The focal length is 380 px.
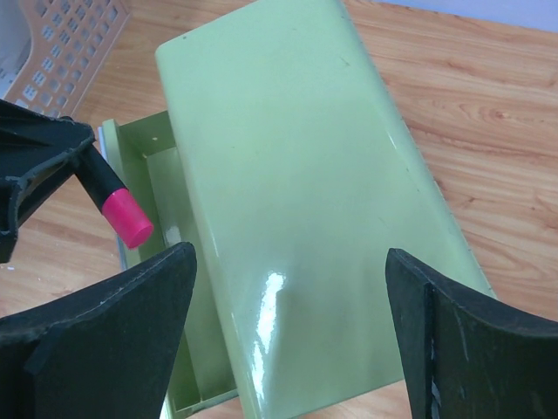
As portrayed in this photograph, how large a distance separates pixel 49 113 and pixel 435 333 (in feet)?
1.701

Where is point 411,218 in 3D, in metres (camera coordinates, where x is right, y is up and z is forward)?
(0.075, -0.005, 0.208)

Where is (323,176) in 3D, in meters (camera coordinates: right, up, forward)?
(0.028, 0.020, 0.227)

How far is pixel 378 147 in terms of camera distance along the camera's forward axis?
224 mm

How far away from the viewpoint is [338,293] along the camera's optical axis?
0.670 feet

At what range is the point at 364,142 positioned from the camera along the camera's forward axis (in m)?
0.227

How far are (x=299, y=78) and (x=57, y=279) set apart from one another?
0.352 metres

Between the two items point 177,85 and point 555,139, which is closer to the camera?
point 177,85

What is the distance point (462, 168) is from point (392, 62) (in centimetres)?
17.3

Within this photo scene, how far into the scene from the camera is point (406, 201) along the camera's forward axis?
21.1 cm

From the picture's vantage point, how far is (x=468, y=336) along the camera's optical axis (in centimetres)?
6.9

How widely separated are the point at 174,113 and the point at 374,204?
15.7 cm

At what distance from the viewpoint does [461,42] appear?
0.485m

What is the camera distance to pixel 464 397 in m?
0.072

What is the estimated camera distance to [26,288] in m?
0.428

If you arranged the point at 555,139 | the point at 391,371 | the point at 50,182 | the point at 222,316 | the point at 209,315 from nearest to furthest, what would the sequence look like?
the point at 391,371 → the point at 222,316 → the point at 50,182 → the point at 209,315 → the point at 555,139

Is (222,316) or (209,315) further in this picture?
(209,315)

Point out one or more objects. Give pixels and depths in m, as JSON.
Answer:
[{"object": "green cabinet", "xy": [304, 175], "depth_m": 0.230}]
